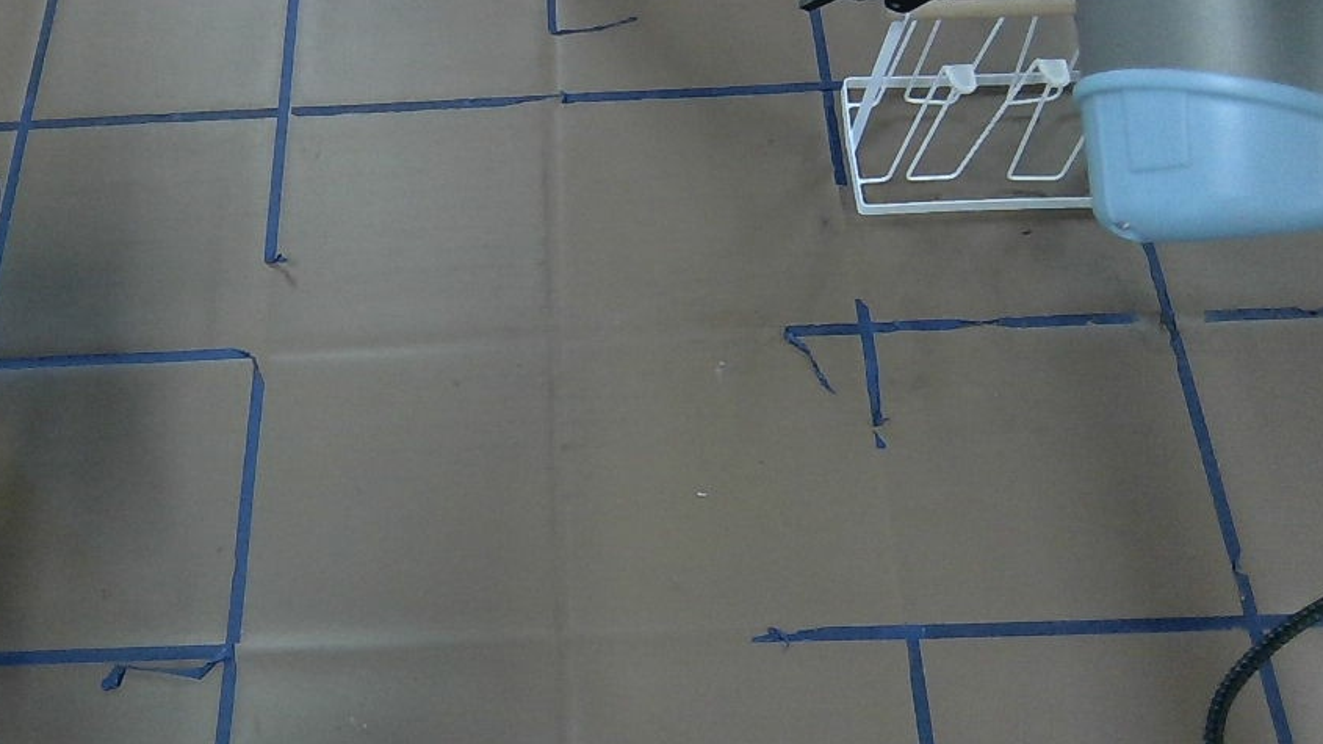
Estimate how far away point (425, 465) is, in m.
0.846
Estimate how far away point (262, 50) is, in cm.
103.0
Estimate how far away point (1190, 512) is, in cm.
80.1
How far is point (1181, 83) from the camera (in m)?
0.289
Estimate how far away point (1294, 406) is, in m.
0.830
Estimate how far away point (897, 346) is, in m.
0.865
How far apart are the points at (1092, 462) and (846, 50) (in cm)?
41.5
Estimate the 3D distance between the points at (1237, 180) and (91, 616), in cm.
77.0
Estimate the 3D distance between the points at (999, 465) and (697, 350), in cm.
24.2
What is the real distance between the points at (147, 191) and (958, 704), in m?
0.772
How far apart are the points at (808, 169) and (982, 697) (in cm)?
44.3
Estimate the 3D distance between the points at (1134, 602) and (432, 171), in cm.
64.0
